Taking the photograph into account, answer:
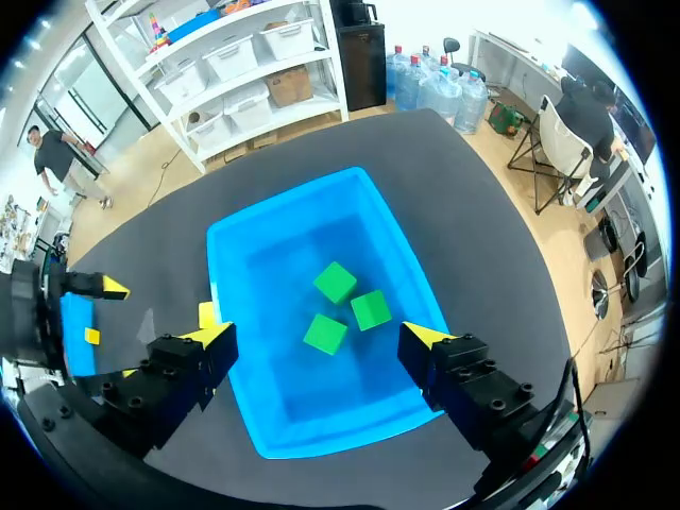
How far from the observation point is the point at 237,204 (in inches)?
12.27

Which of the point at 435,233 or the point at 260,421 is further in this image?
the point at 435,233

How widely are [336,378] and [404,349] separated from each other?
0.128 meters

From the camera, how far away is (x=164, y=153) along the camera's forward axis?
1.757m

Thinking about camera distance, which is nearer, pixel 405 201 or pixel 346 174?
pixel 346 174

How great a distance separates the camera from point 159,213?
34.8 cm

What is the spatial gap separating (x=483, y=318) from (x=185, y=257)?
0.404 m

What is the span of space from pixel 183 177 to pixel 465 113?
209.5cm

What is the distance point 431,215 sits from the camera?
25.3cm

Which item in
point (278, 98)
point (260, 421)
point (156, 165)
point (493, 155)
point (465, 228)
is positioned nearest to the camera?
point (260, 421)

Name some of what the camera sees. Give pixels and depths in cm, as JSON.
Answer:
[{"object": "green cubes", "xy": [335, 284], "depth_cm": 20.3}]

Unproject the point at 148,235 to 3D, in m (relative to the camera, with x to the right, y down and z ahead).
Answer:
(-0.343, -0.025, 0.332)

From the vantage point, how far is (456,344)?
7.2cm

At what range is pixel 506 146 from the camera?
109.1 centimetres

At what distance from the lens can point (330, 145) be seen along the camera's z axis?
330 millimetres

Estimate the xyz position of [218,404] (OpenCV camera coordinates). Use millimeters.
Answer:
(-132, 191, 202)

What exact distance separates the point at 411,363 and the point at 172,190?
6.375 feet

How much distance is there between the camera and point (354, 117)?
4.627ft
